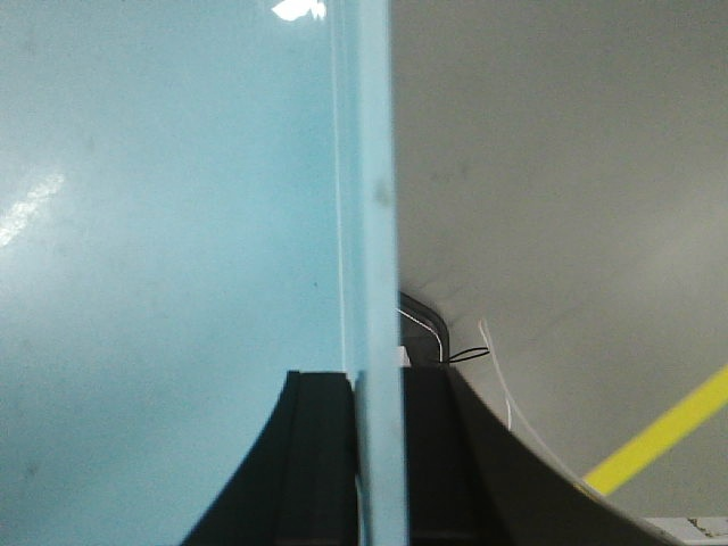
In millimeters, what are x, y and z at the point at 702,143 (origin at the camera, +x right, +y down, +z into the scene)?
(644, -212, 1080)

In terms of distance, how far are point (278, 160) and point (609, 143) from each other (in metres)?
0.93

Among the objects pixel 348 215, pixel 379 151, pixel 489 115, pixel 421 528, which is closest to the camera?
pixel 421 528

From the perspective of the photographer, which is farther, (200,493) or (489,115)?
(489,115)

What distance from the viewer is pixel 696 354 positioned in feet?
3.94

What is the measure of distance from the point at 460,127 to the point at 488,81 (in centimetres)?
9.3

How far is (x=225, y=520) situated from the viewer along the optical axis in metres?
0.07

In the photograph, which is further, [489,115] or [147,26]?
[489,115]

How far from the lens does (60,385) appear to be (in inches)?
7.59

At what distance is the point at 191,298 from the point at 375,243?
10.4 centimetres

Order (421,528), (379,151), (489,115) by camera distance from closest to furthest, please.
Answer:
(421,528) < (379,151) < (489,115)

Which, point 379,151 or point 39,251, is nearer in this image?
point 379,151

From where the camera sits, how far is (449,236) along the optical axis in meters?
1.07

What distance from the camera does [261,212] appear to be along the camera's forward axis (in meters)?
0.19

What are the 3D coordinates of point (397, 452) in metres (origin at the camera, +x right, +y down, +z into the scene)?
(0.006, 0.032, 0.091)

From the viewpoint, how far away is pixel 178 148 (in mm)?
186

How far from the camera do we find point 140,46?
183 millimetres

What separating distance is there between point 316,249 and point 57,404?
4.03 inches

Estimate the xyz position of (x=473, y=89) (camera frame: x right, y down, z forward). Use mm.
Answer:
(196, -295, 1003)

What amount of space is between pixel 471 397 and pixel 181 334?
0.12m

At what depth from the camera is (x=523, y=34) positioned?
1.01 m

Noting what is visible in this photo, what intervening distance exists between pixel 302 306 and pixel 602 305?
3.026ft

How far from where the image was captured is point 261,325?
0.20m
